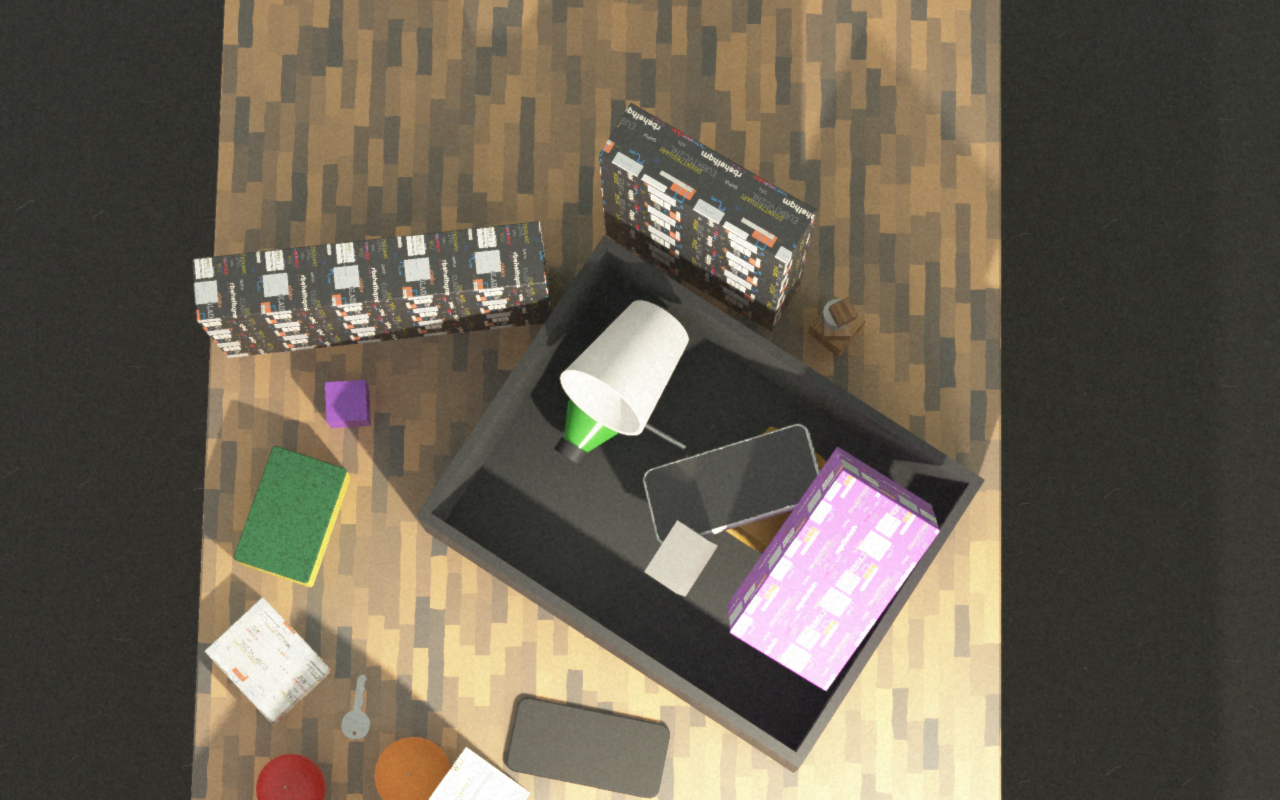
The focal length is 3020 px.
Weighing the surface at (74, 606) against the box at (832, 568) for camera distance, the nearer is the box at (832, 568).
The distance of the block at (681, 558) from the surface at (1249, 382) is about 4 feet.
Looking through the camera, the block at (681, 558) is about 9 feet away.
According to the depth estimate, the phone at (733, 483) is 9 feet from the camera.
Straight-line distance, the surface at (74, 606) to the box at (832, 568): 4 feet.
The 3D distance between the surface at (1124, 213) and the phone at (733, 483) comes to 4 feet.
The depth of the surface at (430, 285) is 9 feet.
